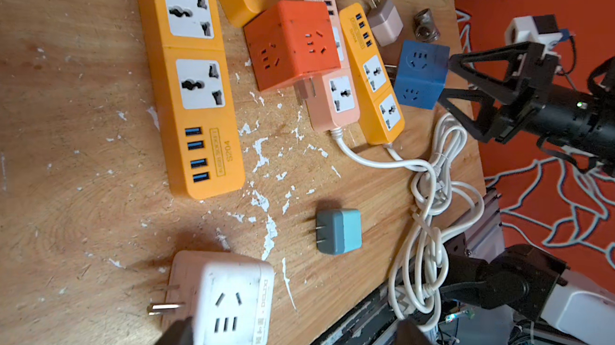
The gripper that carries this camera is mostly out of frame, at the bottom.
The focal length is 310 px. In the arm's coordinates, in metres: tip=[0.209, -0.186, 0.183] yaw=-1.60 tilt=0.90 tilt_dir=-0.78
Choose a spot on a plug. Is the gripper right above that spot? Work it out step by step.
Plug: pixel (220, 284)
Where the gripper would land: (132, 260)
Error right in the picture ≈ 0.037 m
Error up in the picture ≈ -0.011 m
Picture right, in the arm's axes = (cos(yaw), sin(yaw)) = (cos(-1.60), sin(-1.60)) = (-0.029, -1.000)
Picture up, in the arm's axes = (-sin(yaw), cos(yaw)) = (1.000, -0.029)
Move = error right · picture right + error up · picture up = 0.037 · (-0.029, -1.000) + (-0.011) · (1.000, -0.029) = (-0.012, -0.037) m
Target = tip + move = (0.209, -0.186) + (-0.012, -0.037) = (0.197, -0.223) m
Distance to move = √((-0.012)² + (-0.037)²) = 0.039 m
Lined up (within 0.02 m)? 0.039 ≥ 0.02, so no
